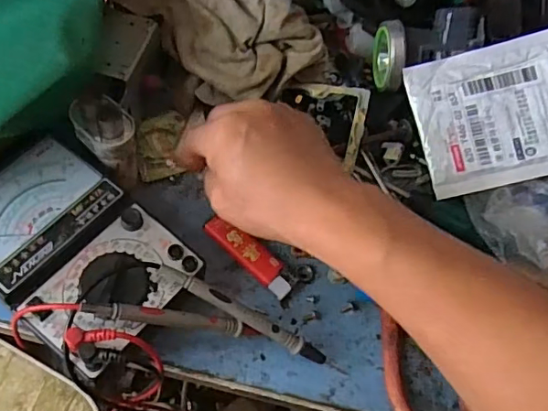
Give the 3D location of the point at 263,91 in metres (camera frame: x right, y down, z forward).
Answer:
(-0.010, -0.093, 0.423)

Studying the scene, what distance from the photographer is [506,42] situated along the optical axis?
42.7 centimetres

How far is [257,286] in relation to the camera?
1.270 ft

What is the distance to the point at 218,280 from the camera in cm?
38.3

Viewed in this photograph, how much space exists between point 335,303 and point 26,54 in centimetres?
27.9

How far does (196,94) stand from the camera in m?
0.440

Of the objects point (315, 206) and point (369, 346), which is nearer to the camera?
point (315, 206)

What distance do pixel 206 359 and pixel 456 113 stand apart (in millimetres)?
267

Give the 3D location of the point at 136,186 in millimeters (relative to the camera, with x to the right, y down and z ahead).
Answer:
(-112, -16, 409)

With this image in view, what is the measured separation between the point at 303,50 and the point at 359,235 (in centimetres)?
20.1

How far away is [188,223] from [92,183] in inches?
3.26

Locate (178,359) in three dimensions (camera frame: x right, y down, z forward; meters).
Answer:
(-0.066, 0.106, 0.348)

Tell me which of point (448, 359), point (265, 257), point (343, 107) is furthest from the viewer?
point (343, 107)

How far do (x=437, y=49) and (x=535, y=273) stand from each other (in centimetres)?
18.6

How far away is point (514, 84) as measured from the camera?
0.421 m

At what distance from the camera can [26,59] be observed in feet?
1.060

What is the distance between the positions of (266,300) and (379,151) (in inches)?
6.65

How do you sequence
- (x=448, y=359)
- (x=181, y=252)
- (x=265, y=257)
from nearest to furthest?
(x=448, y=359) → (x=181, y=252) → (x=265, y=257)

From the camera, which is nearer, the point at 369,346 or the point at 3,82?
the point at 3,82

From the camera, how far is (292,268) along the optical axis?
0.397 m

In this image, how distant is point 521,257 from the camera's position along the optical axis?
38.4 centimetres

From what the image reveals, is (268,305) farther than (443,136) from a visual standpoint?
No

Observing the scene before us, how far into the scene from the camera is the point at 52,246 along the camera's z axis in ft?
1.079
